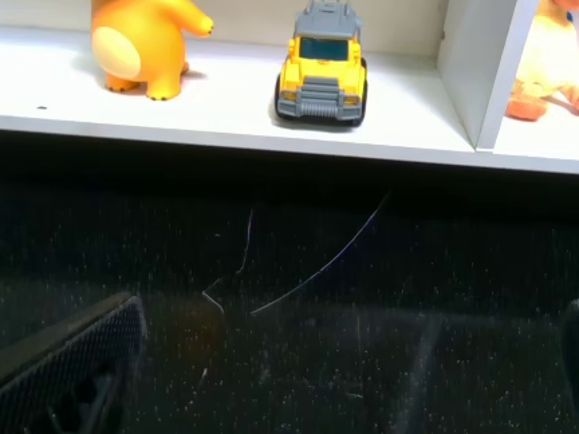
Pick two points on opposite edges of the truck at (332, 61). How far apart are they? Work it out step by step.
Physical span ~ 5.3 cm
Opposite edges: (286, 57), (366, 65)
Span in the image = sqrt((366 - 286)**2 + (65 - 57)**2) = 80 px
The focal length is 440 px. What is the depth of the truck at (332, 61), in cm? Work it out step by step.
Depth = focal length * physical span / span in the image = 440 * 5.3 / 80 = 29.1 cm
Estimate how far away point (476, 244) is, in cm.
35.4
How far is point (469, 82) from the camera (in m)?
0.317
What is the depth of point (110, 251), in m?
0.323
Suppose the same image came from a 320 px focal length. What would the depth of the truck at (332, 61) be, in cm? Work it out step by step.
Depth = focal length * physical span / span in the image = 320 * 5.3 / 80 = 21.2 cm
